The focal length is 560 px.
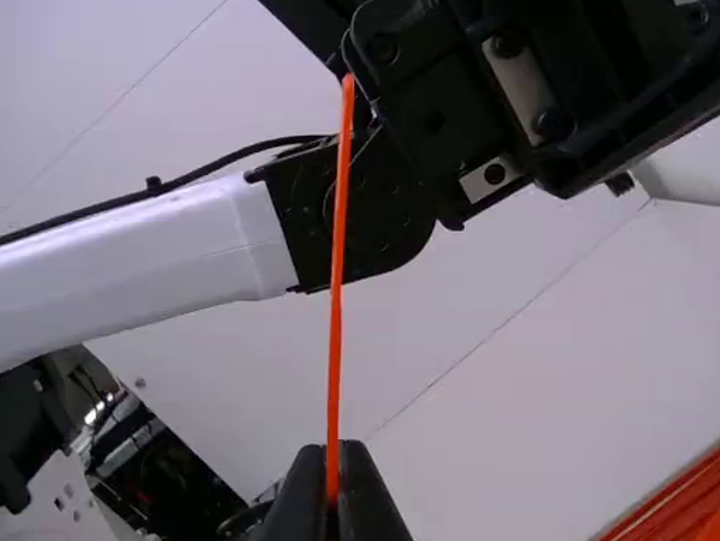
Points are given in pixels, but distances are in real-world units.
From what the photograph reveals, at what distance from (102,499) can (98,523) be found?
1.609 meters

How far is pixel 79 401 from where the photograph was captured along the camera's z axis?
7.290 ft

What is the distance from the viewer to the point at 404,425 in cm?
81.3

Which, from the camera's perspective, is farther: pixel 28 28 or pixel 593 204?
pixel 593 204

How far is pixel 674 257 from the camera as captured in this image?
693 mm

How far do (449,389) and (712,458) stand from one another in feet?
1.295

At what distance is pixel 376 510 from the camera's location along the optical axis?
2.70 inches

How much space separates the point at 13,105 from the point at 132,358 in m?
0.379

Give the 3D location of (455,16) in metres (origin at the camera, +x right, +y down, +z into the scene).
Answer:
(0.023, -0.061, 0.133)

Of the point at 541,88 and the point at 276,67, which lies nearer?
the point at 541,88

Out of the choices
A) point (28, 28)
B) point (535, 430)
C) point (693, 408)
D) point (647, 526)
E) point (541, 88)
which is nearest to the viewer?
point (541, 88)

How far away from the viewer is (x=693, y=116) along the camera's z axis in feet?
0.322

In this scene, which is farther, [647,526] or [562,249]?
[562,249]

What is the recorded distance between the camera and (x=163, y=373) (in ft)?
2.638

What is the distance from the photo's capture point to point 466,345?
2.777 ft

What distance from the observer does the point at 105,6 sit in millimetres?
697

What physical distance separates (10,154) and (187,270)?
2.087 ft

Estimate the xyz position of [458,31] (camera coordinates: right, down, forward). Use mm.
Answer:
(24, -58, 136)

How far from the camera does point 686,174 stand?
2.492 ft

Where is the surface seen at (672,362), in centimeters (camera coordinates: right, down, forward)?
(31.0, 9.1, 56.1)

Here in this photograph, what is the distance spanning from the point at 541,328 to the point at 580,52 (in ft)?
2.257

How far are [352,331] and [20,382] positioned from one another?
21.89 inches

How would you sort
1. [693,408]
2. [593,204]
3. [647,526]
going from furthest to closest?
[593,204] → [693,408] → [647,526]
